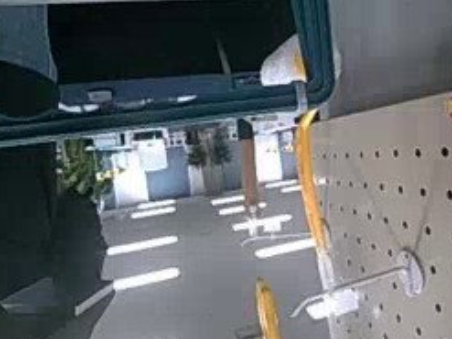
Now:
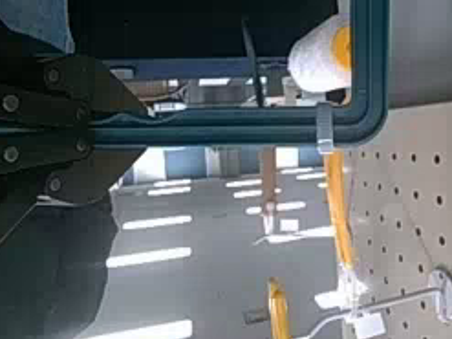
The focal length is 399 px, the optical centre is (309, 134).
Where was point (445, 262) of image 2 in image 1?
[409, 244]
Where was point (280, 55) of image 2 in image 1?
[253, 70]
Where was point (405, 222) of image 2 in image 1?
[374, 213]
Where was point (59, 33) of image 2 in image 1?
[43, 60]
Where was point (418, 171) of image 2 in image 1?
[381, 165]
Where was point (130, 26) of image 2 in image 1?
[106, 49]
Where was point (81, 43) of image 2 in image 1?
[57, 68]
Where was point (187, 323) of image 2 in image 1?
out of view
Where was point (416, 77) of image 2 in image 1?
[376, 83]
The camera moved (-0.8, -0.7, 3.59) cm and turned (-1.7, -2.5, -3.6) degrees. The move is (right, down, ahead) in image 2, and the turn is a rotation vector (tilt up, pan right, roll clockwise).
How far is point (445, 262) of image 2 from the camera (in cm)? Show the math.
Same point in image 1: (409, 244)
Lens distortion: small
Corrected for the turn = (409, 244) rotated by (1.7, 2.5, 3.6) degrees = (420, 239)
Disparity in x = 420 - 445 = -25 px
Pixels from centre = 420 - 309 = 111 px
Depth = (focal length * move right - pixels from centre * move ahead) / disparity = (399 * (-0.8) - 111 * 3.59) / (-25) = (-319.2 - 398.49) / (-25) = -717.69 / (-25) = 28.7 cm
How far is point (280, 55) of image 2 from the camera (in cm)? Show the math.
Same point in image 1: (253, 70)
Lens distortion: small
Corrected for the turn = (253, 70) rotated by (1.7, 2.5, 3.6) degrees = (275, 55)
Disparity in x = 275 - 280 = -5 px, too small to triangulate
Estimated depth: about 158.2 cm
